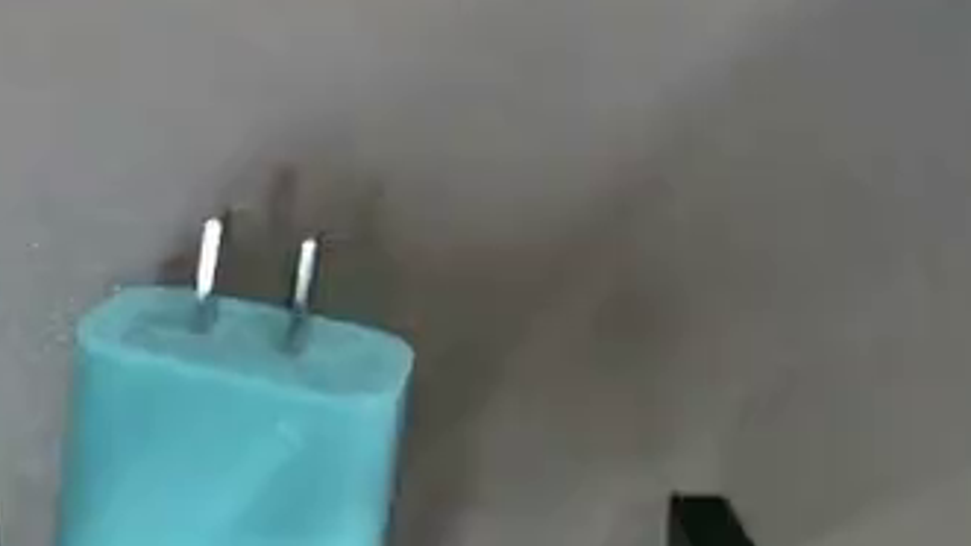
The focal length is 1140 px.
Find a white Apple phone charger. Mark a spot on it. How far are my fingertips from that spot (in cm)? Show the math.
Where the fingertips would meet: pixel (343, 506), depth ≈ 15.6 cm
White Apple phone charger: pixel (233, 500), depth ≈ 13.7 cm
Ahead = object depth − fingertip depth = 13.7 − 15.6 = -1.9 cm
Right of the fingertips ≈ -1.2 cm
Down from the fingertips ≈ -0.7 cm
Total distance = √(ahead² + right² + down²) = √((-1.9)² + (-1.2)² + (-0.7)²) = 2.4 cm
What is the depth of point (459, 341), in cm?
15.7
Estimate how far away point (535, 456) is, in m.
0.158
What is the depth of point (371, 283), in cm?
15.8
